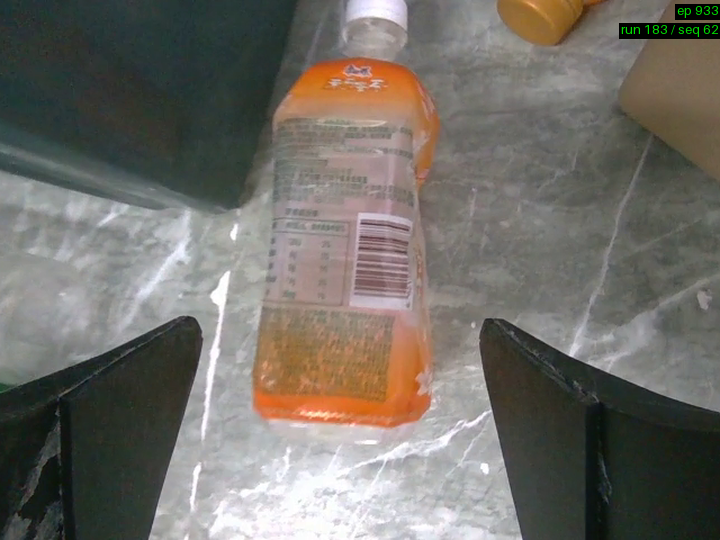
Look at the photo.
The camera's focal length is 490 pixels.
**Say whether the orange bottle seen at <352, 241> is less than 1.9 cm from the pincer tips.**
No

